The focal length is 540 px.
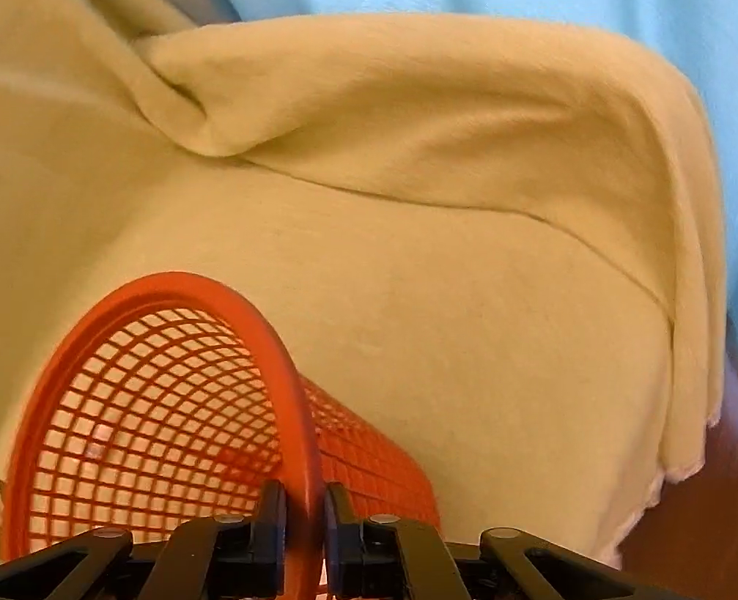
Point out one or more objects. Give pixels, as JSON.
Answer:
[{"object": "basket", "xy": [157, 414]}]

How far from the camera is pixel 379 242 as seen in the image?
0.421 meters

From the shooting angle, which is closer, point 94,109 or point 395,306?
point 395,306

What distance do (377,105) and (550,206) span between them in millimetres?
147

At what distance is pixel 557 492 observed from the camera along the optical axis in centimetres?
29.7

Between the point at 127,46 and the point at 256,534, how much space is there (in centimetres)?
53.6

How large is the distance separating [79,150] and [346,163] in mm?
298

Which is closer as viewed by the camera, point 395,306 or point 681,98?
point 681,98

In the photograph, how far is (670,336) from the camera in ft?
1.160

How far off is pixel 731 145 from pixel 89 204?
2.165 feet

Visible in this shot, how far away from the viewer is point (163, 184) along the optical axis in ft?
1.839

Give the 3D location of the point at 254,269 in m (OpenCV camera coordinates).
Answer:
(-0.093, -0.025, 0.443)

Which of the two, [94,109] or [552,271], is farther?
[94,109]

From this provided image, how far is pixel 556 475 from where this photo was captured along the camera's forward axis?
0.301m

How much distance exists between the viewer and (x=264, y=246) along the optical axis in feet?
1.493

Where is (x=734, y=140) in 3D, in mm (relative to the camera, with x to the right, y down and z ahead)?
(346, -158, 412)

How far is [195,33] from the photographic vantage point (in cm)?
46.1

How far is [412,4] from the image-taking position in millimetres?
450
